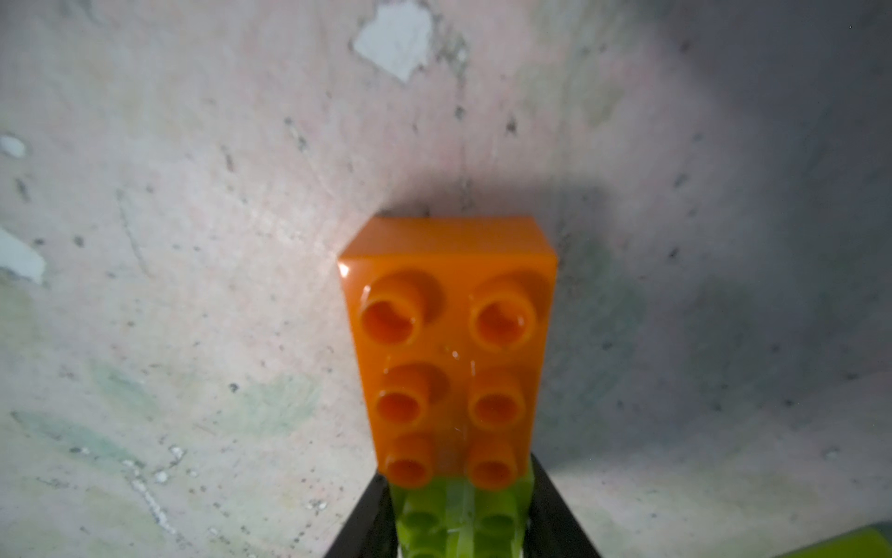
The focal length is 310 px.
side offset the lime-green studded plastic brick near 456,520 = right: 1mm
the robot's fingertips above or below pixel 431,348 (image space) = below
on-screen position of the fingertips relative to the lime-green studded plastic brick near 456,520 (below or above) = above
